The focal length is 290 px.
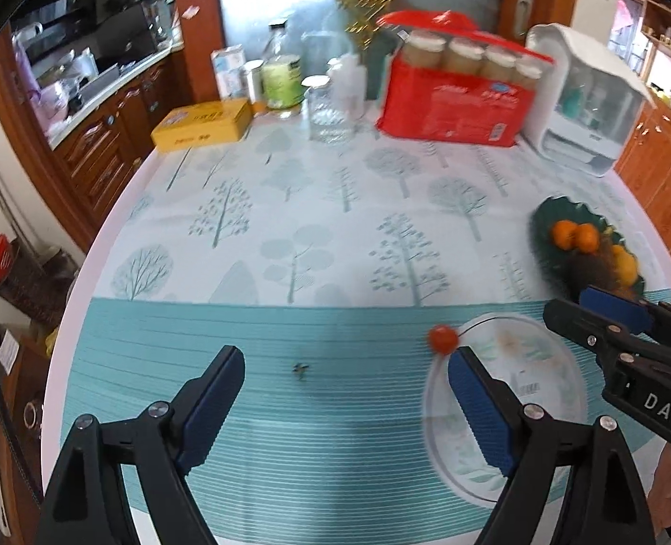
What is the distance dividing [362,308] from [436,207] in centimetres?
18.2

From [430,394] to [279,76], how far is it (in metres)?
0.54

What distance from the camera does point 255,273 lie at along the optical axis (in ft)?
1.01

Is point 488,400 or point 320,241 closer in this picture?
point 488,400

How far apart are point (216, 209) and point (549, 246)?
452 millimetres

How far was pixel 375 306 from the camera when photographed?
11.31 inches

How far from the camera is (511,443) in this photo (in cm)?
6.0

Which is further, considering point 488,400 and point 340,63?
point 340,63

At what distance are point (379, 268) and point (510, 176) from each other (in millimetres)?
320

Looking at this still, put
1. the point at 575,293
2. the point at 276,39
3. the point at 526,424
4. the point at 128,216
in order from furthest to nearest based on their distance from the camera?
1. the point at 276,39
2. the point at 128,216
3. the point at 575,293
4. the point at 526,424

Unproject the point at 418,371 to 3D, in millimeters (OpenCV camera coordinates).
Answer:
(75, 90, 249)

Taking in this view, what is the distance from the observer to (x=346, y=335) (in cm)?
27.0

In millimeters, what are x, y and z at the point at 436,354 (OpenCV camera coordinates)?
(95, 78, 257)

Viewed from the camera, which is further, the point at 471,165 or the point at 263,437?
the point at 471,165

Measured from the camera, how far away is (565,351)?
24.8 cm

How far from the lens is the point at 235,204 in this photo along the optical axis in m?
0.37

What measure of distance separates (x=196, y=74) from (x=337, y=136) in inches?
14.83

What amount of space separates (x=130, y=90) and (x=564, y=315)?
1867mm

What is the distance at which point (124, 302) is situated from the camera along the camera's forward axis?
0.936ft

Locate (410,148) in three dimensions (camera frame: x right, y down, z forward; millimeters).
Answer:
(126, -209, 449)

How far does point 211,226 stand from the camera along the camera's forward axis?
348 mm

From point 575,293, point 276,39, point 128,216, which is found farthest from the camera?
point 276,39

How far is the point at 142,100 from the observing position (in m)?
1.20
